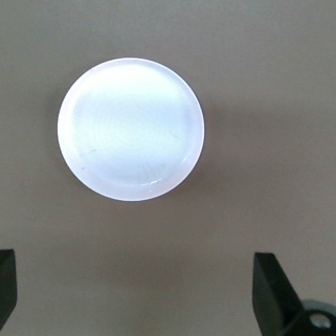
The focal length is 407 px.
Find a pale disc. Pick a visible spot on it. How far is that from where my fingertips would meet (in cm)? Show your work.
Where the fingertips would meet: pixel (138, 262), depth ~ 16.4 cm
Pale disc: pixel (132, 129), depth ~ 52.6 cm
Forward = object depth - fingertip depth = 52.6 - 16.4 = 36.2 cm
Right of the fingertips ~ -3.1 cm
Down from the fingertips ~ -4.1 cm
Straight-line distance = sqrt(forward**2 + right**2 + down**2) = sqrt(36.2**2 + (-3.1)**2 + (-4.1)**2) = 36.6 cm
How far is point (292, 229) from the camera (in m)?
0.553
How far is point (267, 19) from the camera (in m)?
0.505
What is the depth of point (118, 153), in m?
0.532
